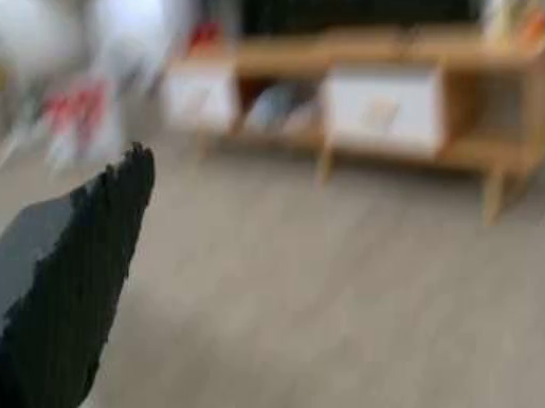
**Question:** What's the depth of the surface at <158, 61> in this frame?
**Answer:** About 172.8 in

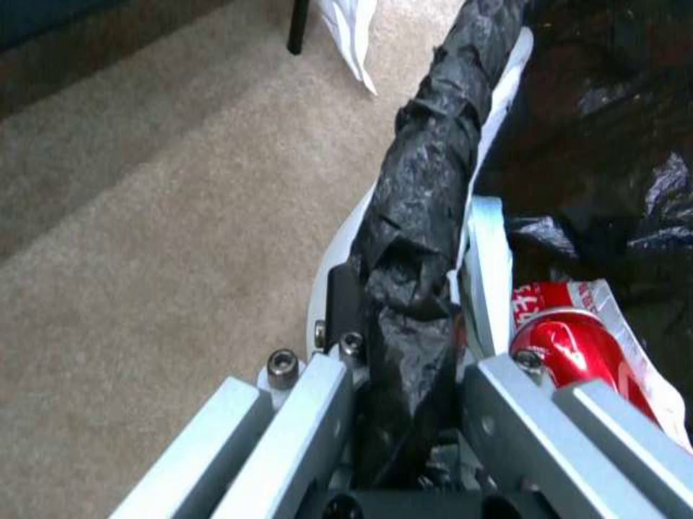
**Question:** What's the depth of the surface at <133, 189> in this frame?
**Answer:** About 17.0 in

